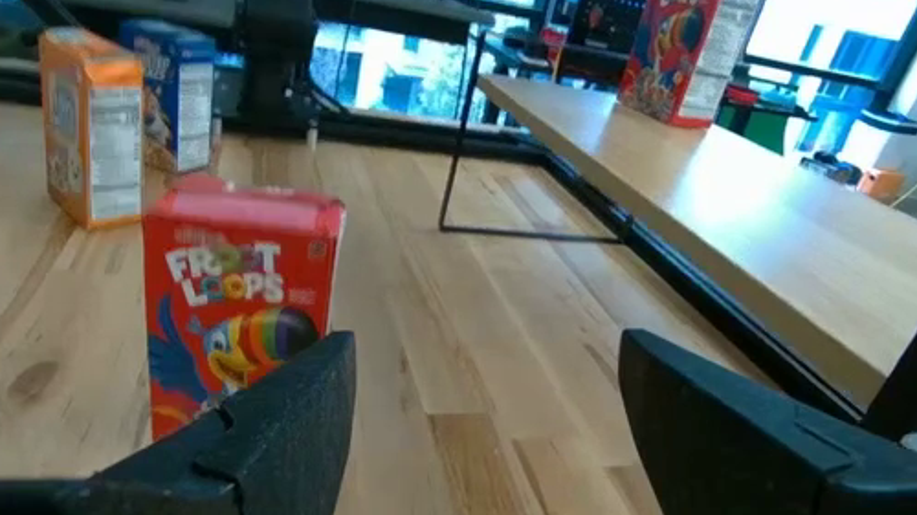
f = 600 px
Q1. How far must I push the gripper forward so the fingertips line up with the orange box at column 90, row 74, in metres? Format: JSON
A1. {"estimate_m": 0.30}

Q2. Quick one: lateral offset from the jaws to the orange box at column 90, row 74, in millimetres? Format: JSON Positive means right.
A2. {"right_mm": -238}

